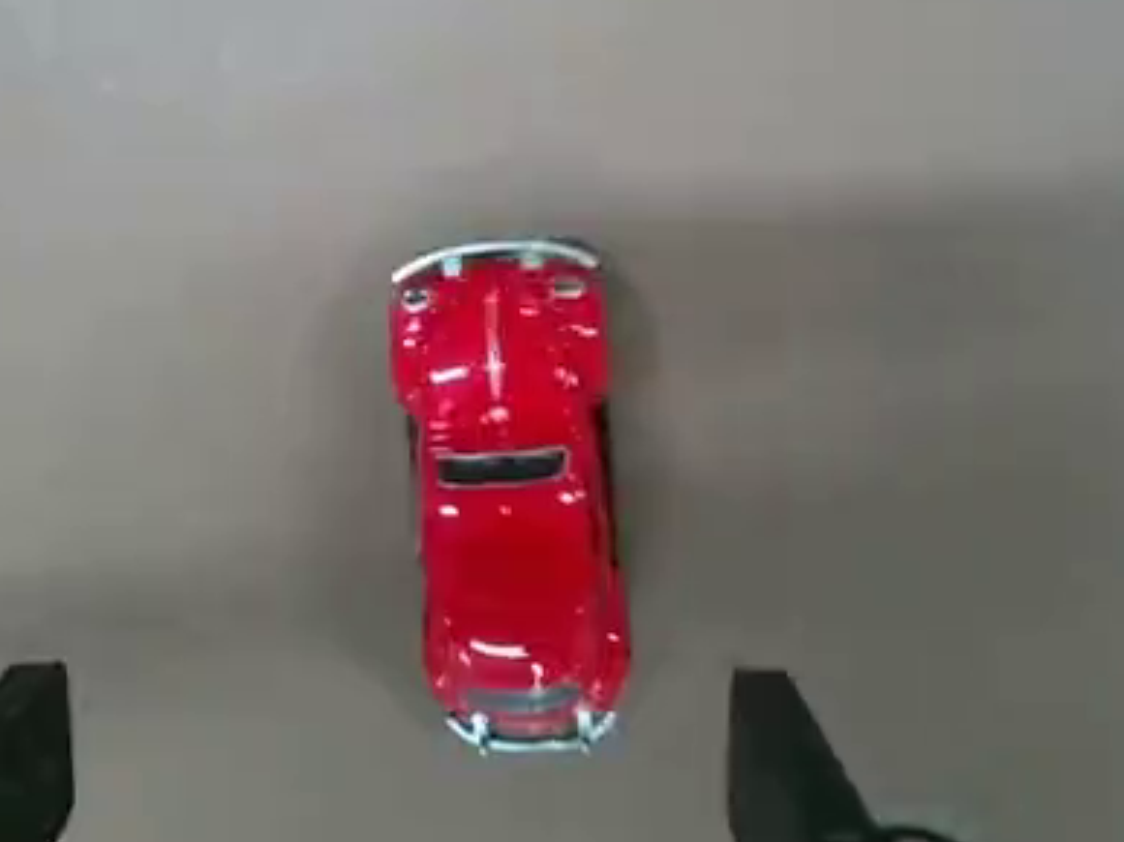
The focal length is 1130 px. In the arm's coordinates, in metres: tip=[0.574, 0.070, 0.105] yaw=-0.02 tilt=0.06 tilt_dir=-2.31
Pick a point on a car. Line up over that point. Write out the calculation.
Car: pixel (503, 483)
Spot straight below the gripper: (449, 501)
Offset right in the image ≈ 0.012 m
Offset up in the image ≈ 0.004 m
Image right, in the arm's axes = (cos(yaw), sin(yaw)) = (cos(-0.02), sin(-0.02)) = (1.000, -0.020)
Image up, in the arm's axes = (-sin(yaw), cos(yaw)) = (0.020, 1.000)
Move = offset right × image right + offset up × image up = 0.012 × (1.000, -0.020) + 0.004 × (0.020, 1.000) = (0.012, 0.004) m
Goal = tip + move = (0.574, 0.070) + (0.012, 0.004) = (0.586, 0.074) m
Length of the move = √(0.012² + 0.004²) = 0.013 m
Lined up already (within 0.02 m)? 0.013 < 0.02, so yes
